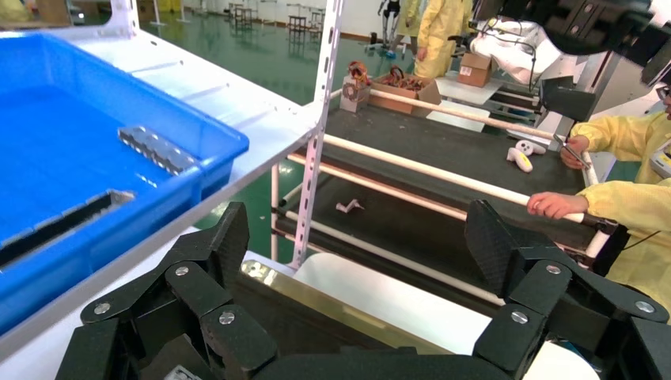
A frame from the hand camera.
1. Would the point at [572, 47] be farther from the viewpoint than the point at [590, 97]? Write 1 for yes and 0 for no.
0
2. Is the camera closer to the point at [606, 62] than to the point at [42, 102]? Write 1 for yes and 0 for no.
0
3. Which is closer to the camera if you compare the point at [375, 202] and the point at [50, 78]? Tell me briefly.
the point at [50, 78]
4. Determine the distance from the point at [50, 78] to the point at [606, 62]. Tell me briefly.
Somewhere around 216 centimeters.
